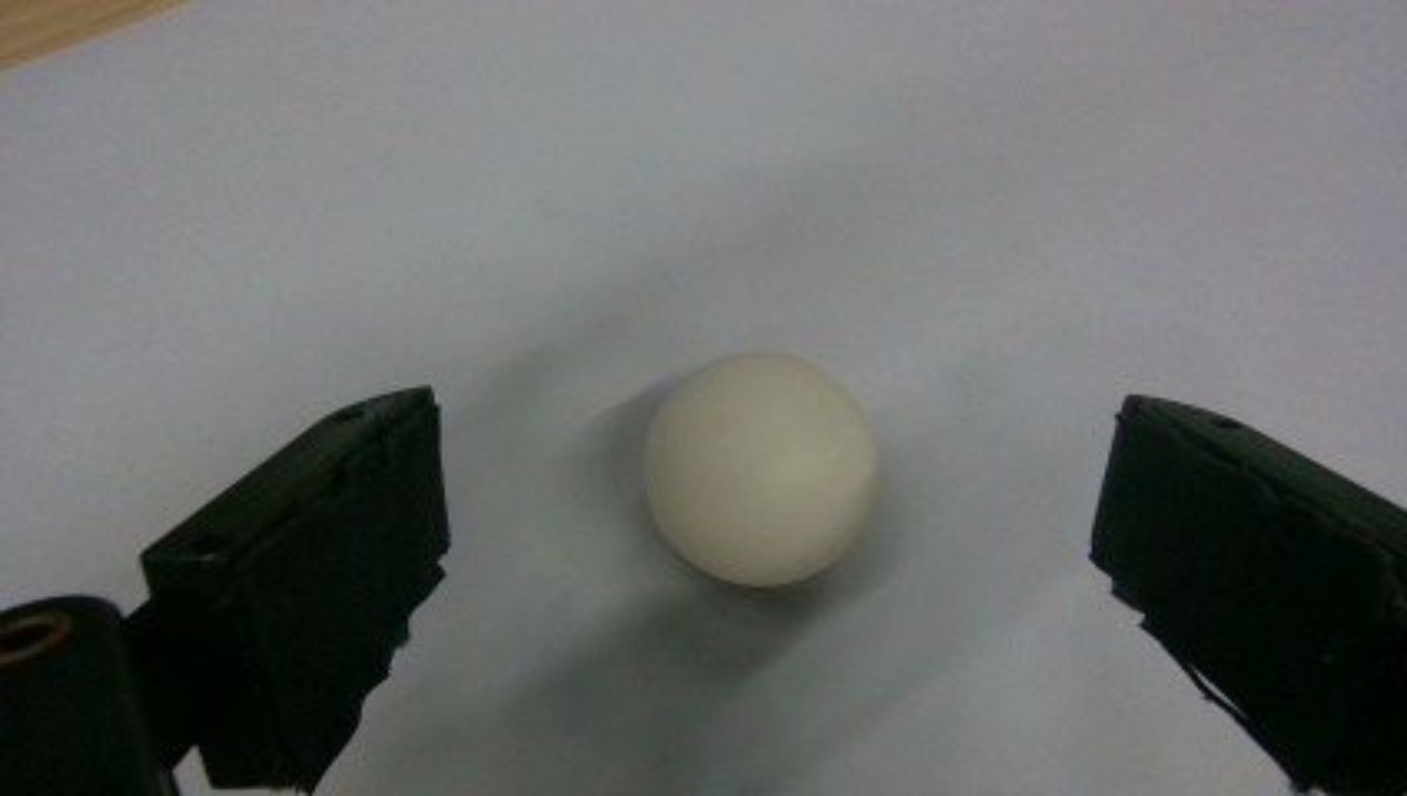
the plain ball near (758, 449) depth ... 0.109 m
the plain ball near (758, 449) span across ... 0.038 m
